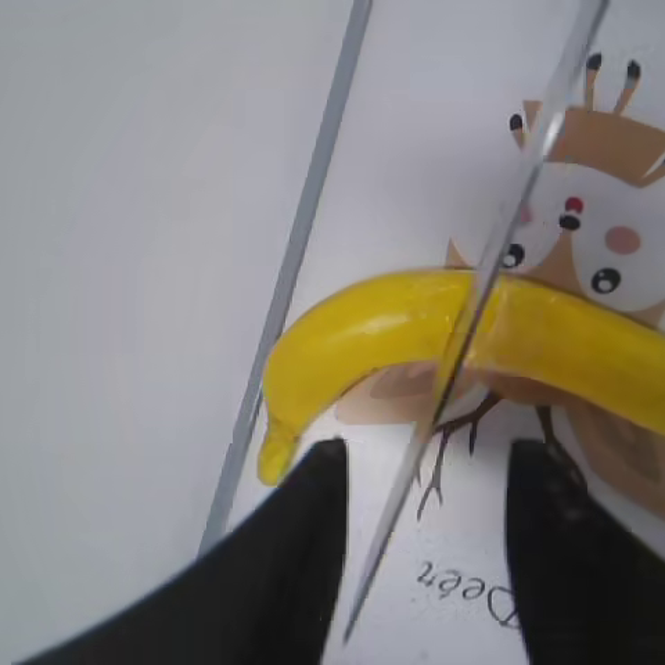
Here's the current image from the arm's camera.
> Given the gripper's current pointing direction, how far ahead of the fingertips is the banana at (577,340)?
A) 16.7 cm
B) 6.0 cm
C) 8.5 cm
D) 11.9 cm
D
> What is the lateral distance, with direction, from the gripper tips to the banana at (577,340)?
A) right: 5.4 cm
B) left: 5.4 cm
A
